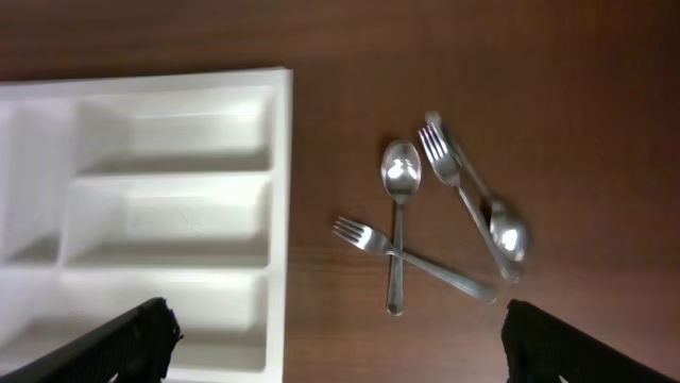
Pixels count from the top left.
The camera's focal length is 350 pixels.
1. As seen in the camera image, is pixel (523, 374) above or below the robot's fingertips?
Pixel (523, 374) appears below the robot's fingertips in the camera image.
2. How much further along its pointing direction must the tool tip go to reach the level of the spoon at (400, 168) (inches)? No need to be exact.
12 in or so.
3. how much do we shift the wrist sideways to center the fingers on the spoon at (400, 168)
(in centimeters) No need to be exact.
Something like 7 cm to the right.
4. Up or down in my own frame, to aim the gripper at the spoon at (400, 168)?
Move the gripper down.
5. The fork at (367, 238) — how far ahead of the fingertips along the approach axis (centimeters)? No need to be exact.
27 cm forward.
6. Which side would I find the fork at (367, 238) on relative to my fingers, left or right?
Right!
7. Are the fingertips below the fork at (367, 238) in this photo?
Yes.
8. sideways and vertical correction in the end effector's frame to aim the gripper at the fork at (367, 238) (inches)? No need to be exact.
Shift 1 in to the right and 6 in down.
